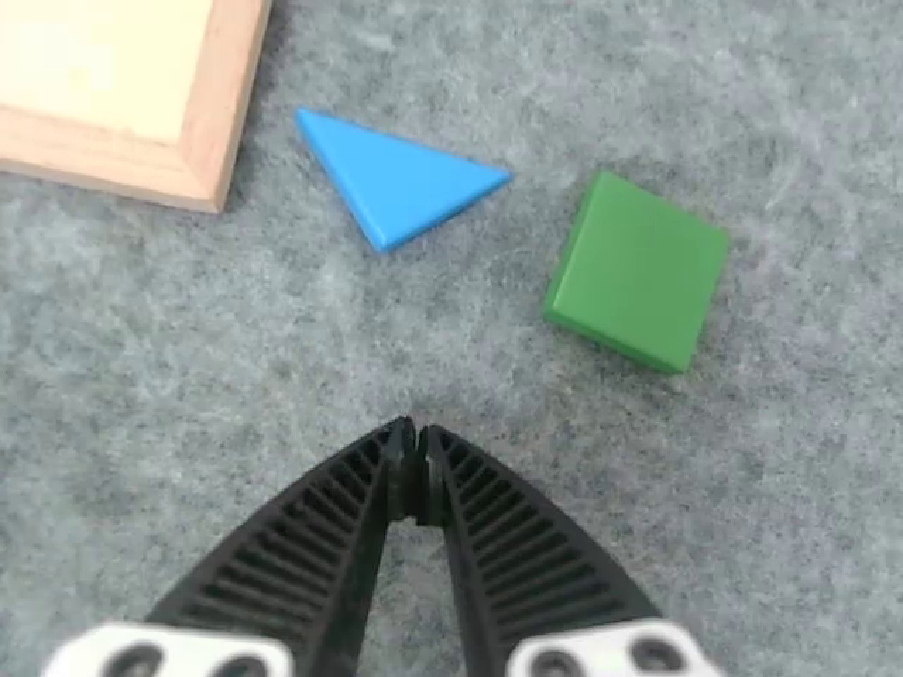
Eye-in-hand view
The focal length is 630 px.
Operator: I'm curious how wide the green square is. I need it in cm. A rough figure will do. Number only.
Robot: 4
